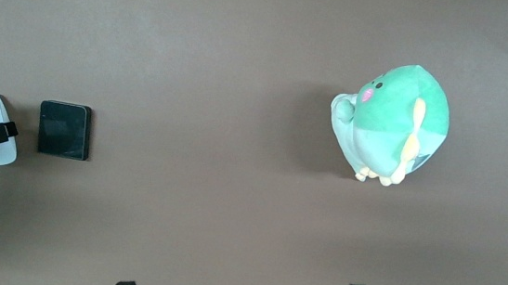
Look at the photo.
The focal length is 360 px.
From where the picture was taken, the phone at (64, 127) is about 0.55 m away.
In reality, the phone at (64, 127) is 0.08 m wide.
